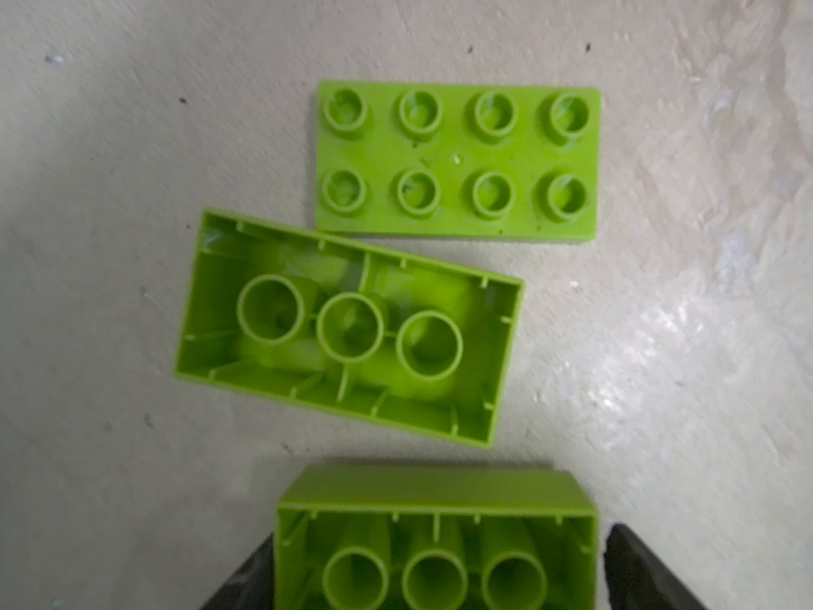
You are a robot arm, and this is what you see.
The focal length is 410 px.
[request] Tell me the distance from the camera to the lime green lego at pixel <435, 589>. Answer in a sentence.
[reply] The estimated depth of the lime green lego at pixel <435, 589> from the camera is 0.084 m.
